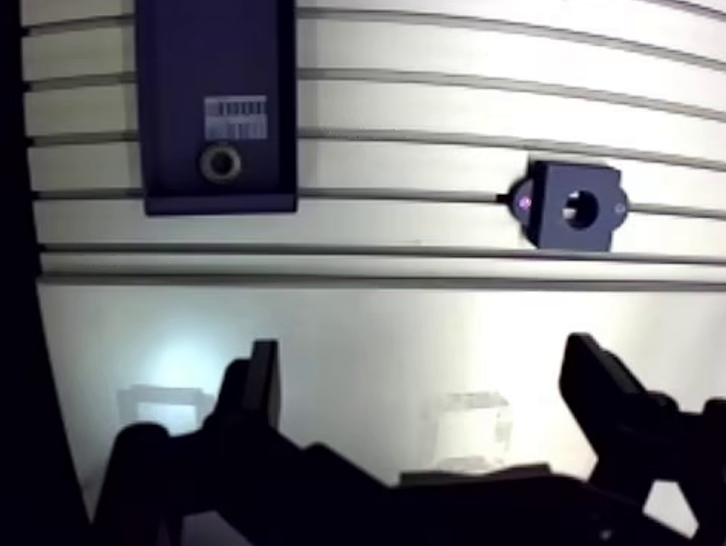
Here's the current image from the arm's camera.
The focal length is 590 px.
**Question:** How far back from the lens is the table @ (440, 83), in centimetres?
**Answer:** 46.0

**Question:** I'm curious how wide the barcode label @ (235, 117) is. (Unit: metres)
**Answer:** 0.036

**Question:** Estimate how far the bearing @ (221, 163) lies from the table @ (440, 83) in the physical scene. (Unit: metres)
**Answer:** 0.192

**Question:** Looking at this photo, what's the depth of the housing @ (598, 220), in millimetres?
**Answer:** 473

